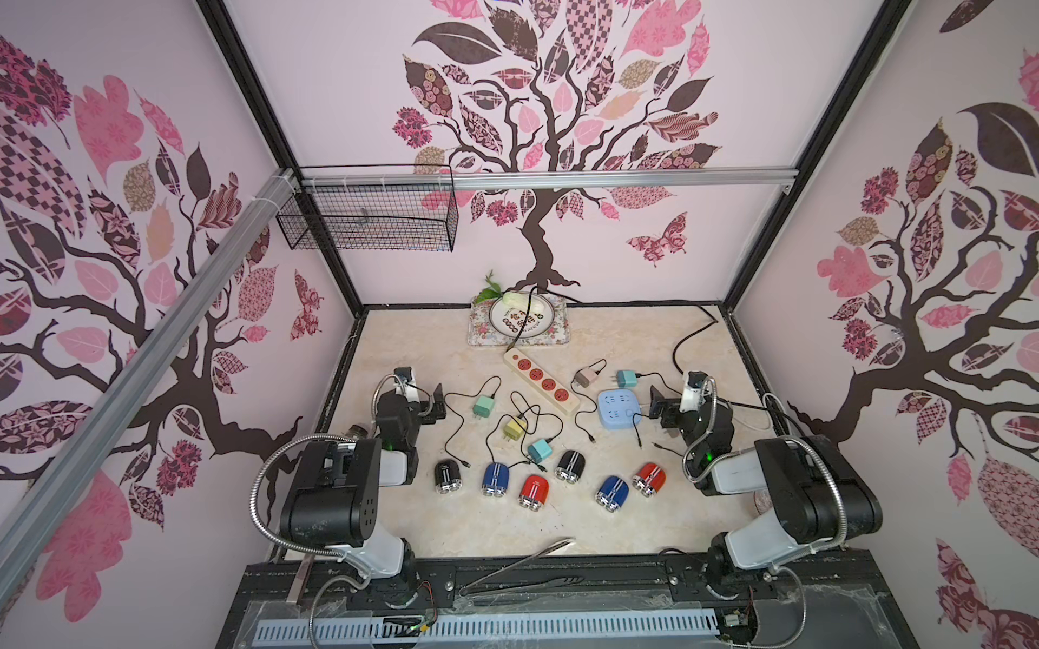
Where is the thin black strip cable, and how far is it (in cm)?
(570, 302), 125.2 cm
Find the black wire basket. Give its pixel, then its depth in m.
(360, 208), 0.956 m
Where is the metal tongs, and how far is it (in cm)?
(547, 549), 78.9 cm
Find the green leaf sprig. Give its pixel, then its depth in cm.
(494, 292), 121.1 cm
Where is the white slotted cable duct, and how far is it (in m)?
(618, 621), 0.719 m
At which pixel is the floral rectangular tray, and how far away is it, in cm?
(481, 332), 115.9 cm
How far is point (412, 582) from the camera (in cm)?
67.7
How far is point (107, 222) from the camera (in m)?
0.53
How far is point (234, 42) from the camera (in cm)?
71.2
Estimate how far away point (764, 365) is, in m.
1.13
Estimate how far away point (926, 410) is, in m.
0.67
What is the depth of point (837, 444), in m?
0.86
